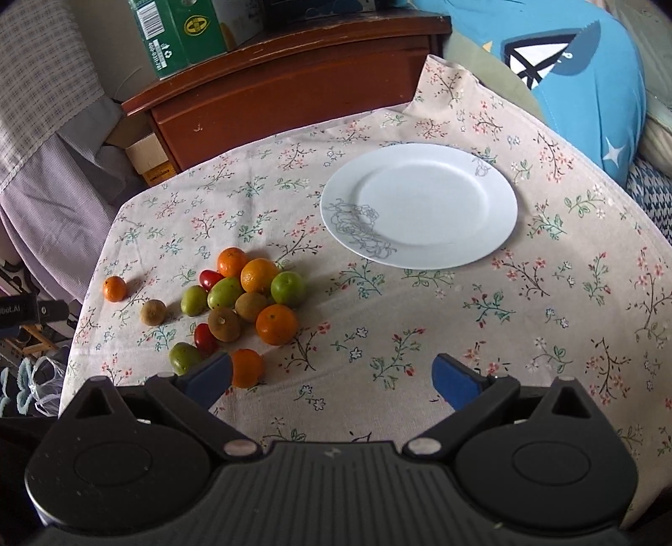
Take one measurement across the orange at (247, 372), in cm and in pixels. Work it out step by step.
True span ≈ 3.0 cm
Opposite edges: (246, 348), (249, 388)
Span in the image = √((249 - 246)² + (388 - 348)²) = 40 px
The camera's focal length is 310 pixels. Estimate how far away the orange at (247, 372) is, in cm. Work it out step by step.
Depth = focal length × true span / span in the image = 310 × 3.0 / 40 = 23.2 cm
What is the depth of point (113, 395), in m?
0.07
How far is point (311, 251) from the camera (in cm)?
30.5
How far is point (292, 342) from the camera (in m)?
0.25
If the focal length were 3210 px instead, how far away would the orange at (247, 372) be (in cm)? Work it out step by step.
Depth = focal length × true span / span in the image = 3210 × 3.0 / 40 = 240.8 cm
